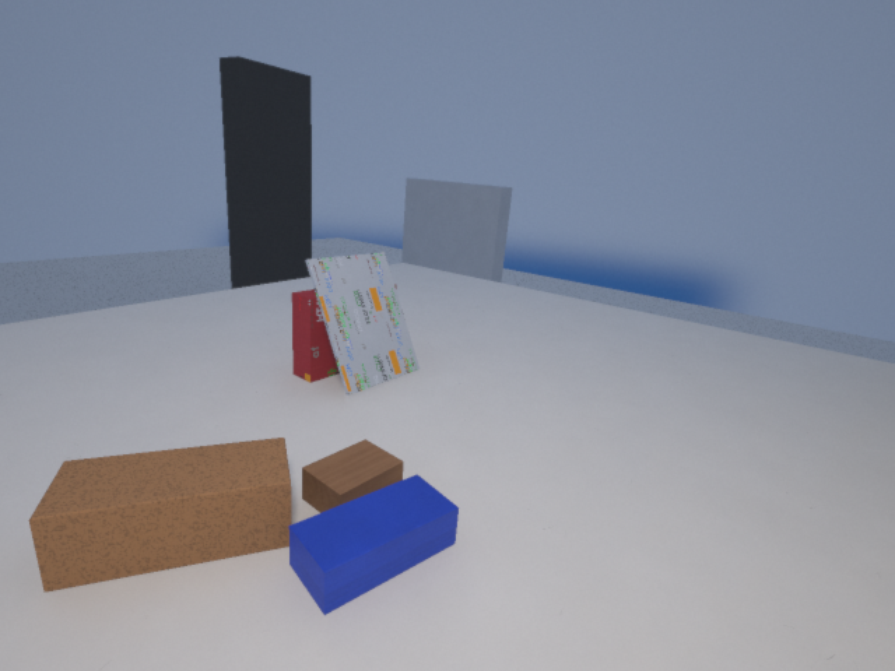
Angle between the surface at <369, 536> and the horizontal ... 0 degrees
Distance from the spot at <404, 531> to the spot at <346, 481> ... 64 mm
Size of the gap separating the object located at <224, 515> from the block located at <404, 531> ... 13 mm
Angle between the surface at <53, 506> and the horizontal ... 0 degrees
